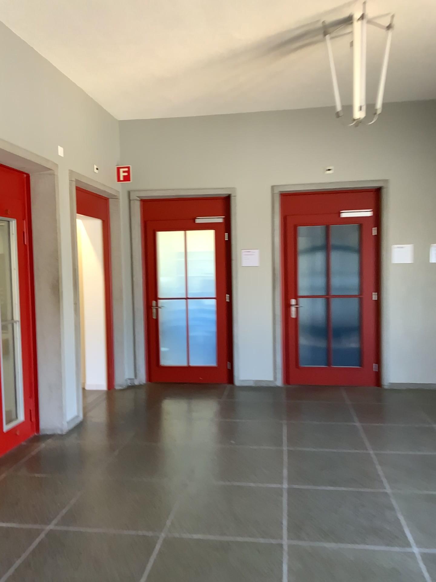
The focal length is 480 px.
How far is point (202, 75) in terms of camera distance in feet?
15.3

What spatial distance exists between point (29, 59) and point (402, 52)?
3.15m

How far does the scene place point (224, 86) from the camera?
4.99 metres

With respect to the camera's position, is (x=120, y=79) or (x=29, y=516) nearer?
(x=29, y=516)

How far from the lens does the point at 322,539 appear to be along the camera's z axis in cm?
265

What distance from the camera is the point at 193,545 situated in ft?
8.59

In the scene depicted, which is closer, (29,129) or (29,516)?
(29,516)

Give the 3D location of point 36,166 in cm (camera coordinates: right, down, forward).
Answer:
(-156, -103, 419)

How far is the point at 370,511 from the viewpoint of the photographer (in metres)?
2.92

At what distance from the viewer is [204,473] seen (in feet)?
11.5

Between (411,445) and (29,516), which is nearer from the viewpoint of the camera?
(29,516)

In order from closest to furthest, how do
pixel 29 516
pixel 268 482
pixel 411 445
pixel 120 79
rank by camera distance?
pixel 29 516
pixel 268 482
pixel 411 445
pixel 120 79

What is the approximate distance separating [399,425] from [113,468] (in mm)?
2564

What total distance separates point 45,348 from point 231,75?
3.11 meters

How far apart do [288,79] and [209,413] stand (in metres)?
3.41

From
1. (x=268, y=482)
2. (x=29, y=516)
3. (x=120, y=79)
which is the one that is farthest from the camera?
(x=120, y=79)

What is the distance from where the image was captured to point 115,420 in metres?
4.70

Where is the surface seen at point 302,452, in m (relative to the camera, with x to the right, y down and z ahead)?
(0.67, 1.33, 3.83)

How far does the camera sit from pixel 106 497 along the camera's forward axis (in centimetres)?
315

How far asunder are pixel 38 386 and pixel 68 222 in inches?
59.8

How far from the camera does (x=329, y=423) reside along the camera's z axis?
4480mm

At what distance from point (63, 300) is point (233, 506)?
95.6 inches

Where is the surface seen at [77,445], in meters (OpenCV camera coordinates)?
(-1.18, 1.36, 4.08)
